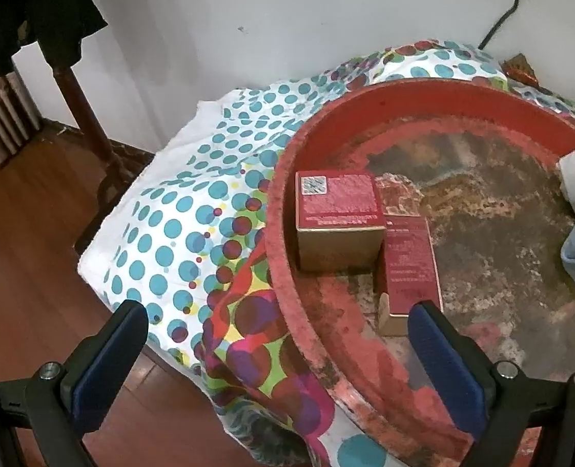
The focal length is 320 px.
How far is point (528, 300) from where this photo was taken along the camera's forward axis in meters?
0.157

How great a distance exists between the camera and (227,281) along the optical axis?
1.135ft

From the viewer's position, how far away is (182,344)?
0.316 meters

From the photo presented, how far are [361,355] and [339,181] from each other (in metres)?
0.094

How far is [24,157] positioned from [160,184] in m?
2.001

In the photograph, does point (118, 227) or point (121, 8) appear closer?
point (118, 227)

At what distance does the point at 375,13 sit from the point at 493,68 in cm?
20.4

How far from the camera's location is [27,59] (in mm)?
1209

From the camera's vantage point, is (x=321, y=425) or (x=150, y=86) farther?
(x=150, y=86)

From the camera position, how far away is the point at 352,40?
447 mm

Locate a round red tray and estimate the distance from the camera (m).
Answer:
[473, 96], 0.255 m

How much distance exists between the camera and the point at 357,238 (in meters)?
0.156

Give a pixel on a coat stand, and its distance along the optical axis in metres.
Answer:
(81, 112), 0.704 metres

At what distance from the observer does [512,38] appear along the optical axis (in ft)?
0.983

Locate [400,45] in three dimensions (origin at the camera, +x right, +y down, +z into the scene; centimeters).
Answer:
(18.2, -29.4, 41.2)

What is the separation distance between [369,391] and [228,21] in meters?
0.656

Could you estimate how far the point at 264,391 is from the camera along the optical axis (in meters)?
0.154

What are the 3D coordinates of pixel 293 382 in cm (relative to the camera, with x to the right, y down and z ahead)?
(0.4, 7.7, 15.1)

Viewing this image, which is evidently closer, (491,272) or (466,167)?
(491,272)
